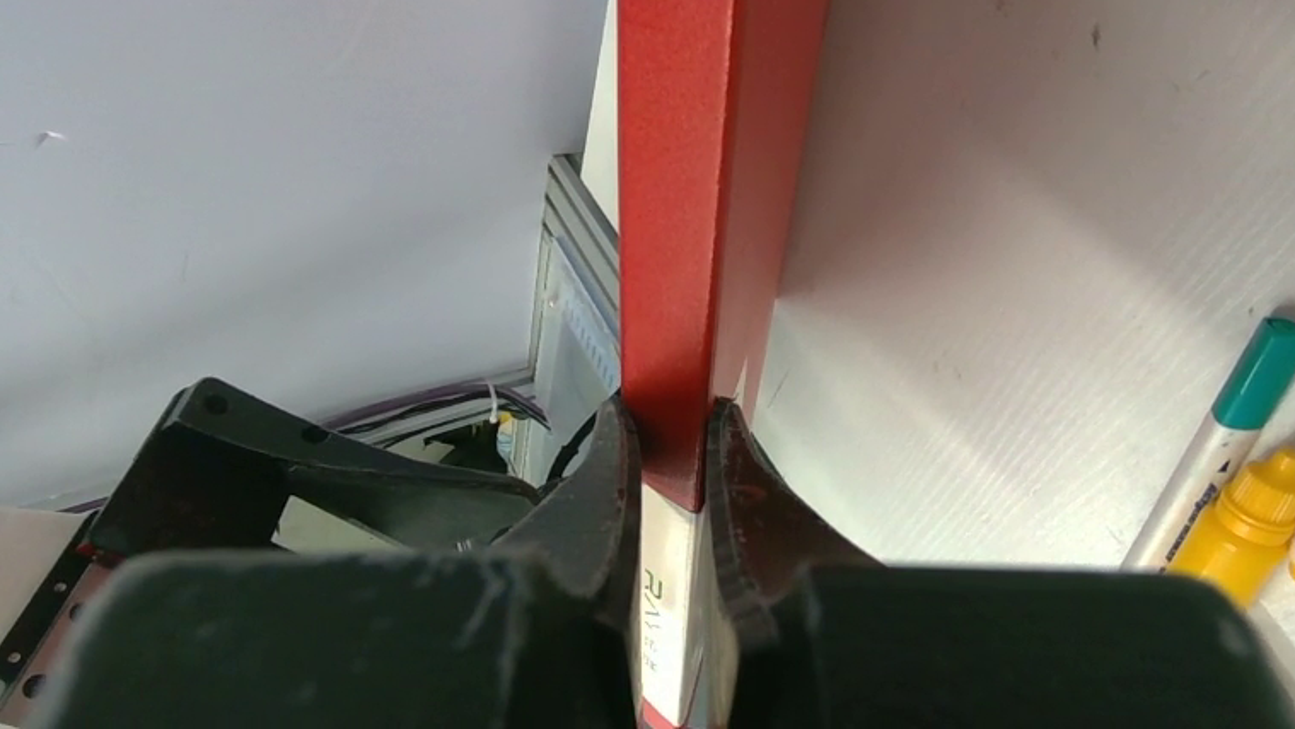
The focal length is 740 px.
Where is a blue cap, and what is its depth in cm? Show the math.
Position in the image: (1280, 344)
Edges: (1231, 427), (1294, 322)
Apparent size = √((1294 − 1231)² + (427 − 322)²) = 122 px
Actual size ≈ 3.2 cm
Depth = focal length × actual size / apparent size = 740 × 3.2 / 122 = 19.4 cm
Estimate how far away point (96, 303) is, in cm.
49.1
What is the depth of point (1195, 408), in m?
0.216
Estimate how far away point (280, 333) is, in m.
0.585
